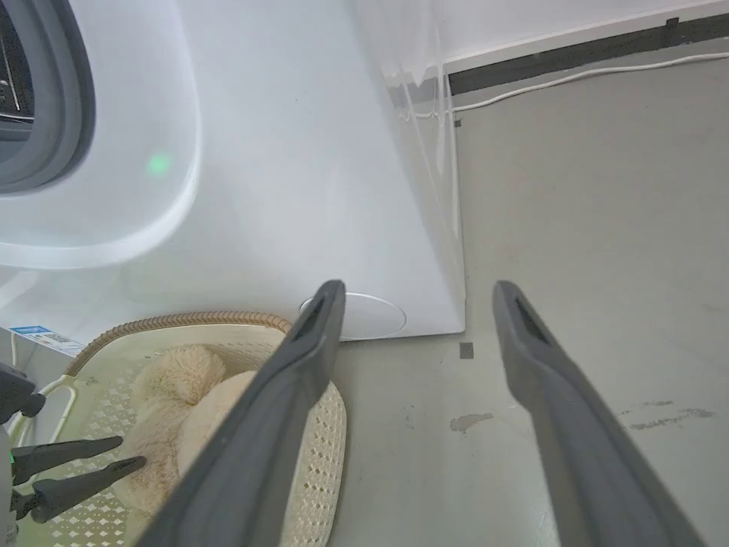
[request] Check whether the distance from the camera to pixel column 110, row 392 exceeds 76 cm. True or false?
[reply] false
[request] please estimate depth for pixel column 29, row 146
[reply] 27.6 cm
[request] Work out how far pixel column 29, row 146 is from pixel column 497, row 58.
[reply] 69.3 cm
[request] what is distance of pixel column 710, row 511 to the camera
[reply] 27.5 cm
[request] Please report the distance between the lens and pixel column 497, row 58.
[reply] 66.4 cm
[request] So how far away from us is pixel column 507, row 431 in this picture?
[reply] 37.3 cm
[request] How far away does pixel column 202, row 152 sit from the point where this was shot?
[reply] 23.7 cm
